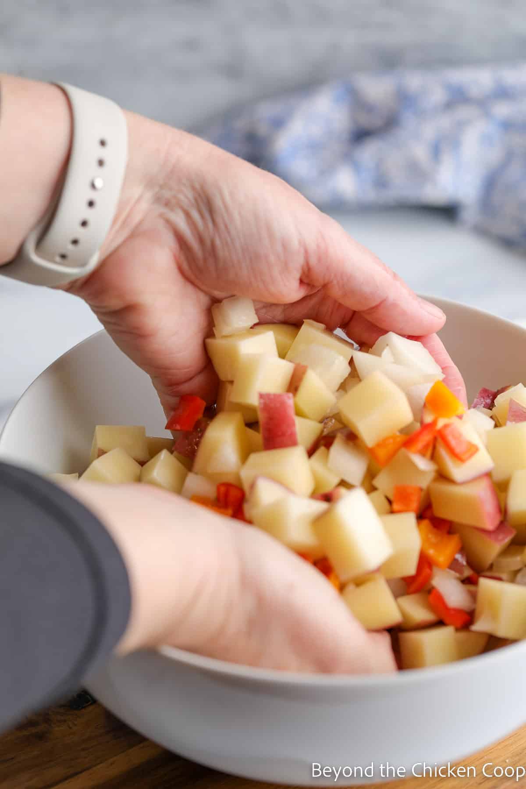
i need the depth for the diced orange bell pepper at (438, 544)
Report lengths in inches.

approximately 17 inches

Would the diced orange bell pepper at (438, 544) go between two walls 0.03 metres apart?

yep

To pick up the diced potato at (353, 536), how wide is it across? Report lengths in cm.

approximately 2 centimetres

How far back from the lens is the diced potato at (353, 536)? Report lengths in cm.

approximately 39 centimetres

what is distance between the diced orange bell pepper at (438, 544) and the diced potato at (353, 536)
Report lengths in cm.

approximately 5 centimetres

